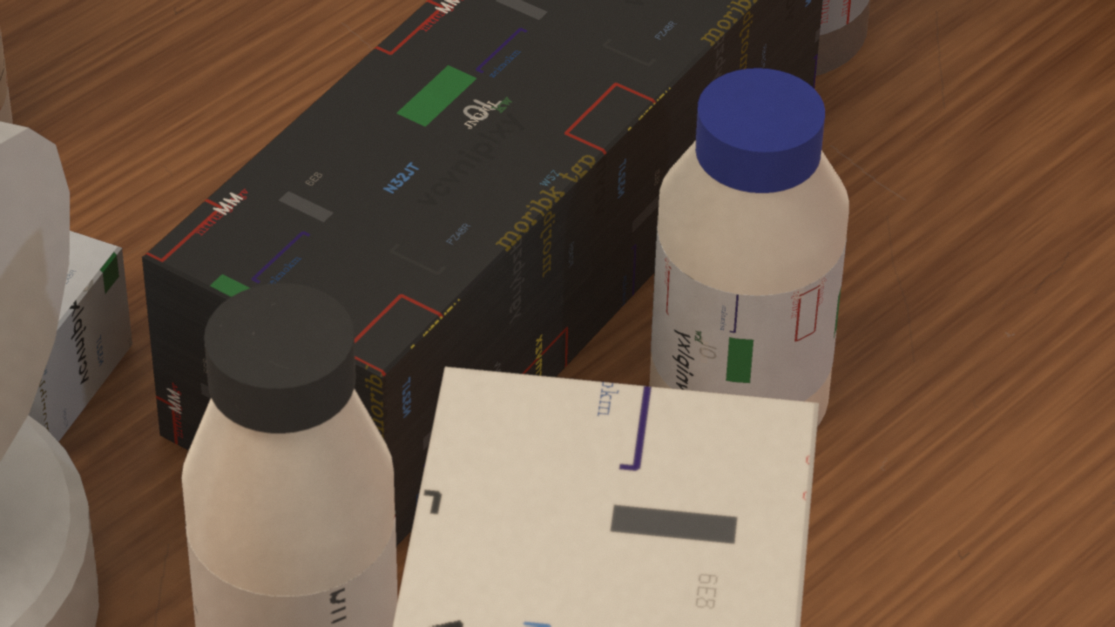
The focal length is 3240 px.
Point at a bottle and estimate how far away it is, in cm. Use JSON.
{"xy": [287, 472], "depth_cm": 65.6}
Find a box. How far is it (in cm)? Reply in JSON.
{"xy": [465, 196], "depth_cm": 78.7}
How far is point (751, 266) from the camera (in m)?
0.77
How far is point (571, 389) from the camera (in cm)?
56.0
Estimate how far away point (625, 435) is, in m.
0.55
